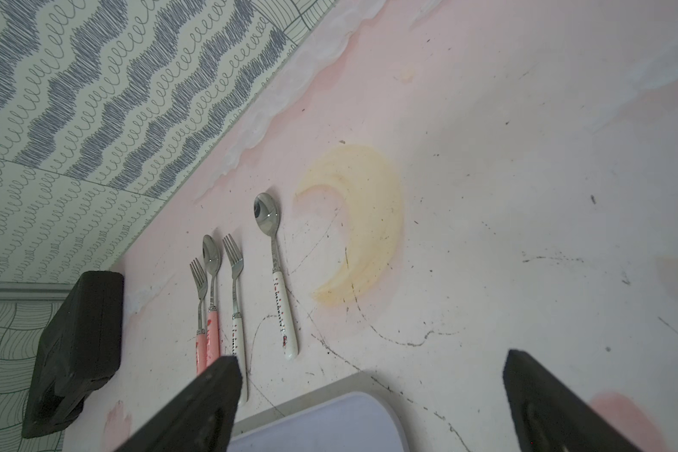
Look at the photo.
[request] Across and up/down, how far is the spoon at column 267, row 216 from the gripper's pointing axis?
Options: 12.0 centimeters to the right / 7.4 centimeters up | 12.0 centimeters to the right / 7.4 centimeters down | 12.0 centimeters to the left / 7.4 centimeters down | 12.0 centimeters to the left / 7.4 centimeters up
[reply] 12.0 centimeters to the left / 7.4 centimeters down
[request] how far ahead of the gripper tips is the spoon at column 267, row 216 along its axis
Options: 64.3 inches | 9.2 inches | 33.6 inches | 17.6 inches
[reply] 9.2 inches
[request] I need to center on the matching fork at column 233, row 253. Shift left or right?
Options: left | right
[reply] left
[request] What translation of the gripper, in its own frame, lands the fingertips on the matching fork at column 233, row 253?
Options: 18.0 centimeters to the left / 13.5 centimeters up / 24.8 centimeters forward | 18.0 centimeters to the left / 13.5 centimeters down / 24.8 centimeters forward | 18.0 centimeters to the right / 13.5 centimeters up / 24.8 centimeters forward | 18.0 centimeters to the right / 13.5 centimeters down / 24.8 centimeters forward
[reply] 18.0 centimeters to the left / 13.5 centimeters down / 24.8 centimeters forward
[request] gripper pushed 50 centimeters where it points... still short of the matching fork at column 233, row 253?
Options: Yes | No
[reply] No
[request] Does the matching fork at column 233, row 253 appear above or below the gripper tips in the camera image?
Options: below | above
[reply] above
